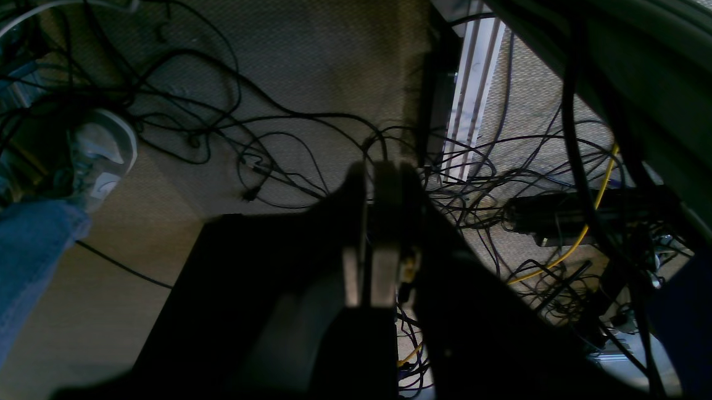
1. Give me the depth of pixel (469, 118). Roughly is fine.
Roughly 62 centimeters.
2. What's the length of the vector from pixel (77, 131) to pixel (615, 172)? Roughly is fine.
roughly 111 centimeters
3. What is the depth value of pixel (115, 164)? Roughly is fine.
About 70 centimeters from the camera.
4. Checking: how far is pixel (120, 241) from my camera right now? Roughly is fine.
That's 95 centimeters.
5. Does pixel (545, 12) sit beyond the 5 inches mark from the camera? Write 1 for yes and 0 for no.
1
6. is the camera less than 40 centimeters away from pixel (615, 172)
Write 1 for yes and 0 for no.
0
